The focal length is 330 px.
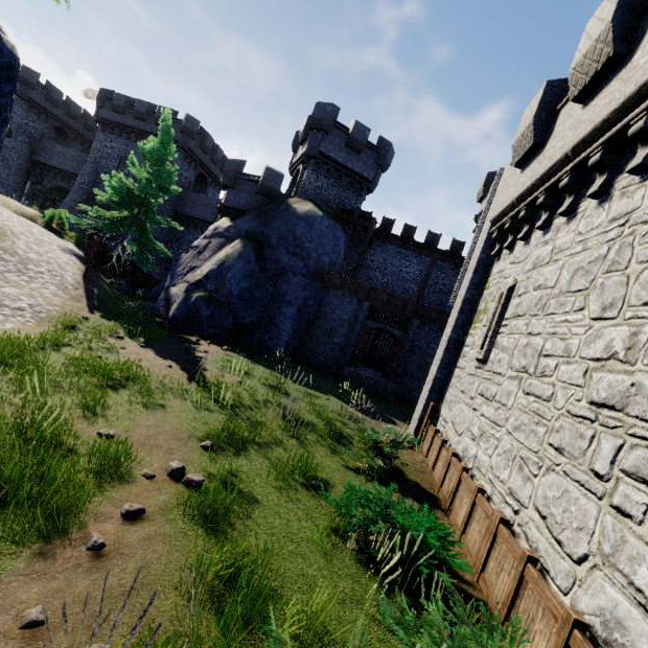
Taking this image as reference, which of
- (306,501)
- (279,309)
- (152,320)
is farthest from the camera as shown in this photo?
(279,309)

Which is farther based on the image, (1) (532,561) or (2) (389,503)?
(2) (389,503)

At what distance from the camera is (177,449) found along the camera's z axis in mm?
6153

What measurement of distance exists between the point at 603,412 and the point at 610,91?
621cm

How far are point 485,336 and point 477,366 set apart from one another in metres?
0.90

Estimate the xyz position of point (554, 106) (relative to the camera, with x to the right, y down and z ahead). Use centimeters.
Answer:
(634, -600, 915)

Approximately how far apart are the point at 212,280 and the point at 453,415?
13.9m

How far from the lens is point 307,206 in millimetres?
22461

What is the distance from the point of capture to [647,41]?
571cm

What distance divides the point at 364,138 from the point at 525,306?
21.2 metres

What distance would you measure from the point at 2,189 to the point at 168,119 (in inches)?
1193

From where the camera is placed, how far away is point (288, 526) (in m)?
5.17

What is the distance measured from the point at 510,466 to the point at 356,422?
19.3ft

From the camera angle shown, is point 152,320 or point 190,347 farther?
point 152,320

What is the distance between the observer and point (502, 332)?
8.67 meters

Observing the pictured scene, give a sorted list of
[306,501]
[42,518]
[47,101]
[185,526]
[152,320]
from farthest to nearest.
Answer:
[47,101], [152,320], [306,501], [185,526], [42,518]

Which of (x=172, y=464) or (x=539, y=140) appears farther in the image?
(x=539, y=140)

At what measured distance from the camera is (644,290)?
4496 millimetres

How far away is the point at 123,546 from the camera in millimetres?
3799

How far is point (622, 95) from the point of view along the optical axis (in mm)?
5886

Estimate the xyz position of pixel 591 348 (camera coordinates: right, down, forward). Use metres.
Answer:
(4.09, 0.37, 5.12)

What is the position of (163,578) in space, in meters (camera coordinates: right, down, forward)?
(-1.71, 2.71, 3.59)

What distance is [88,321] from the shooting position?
12.0 metres
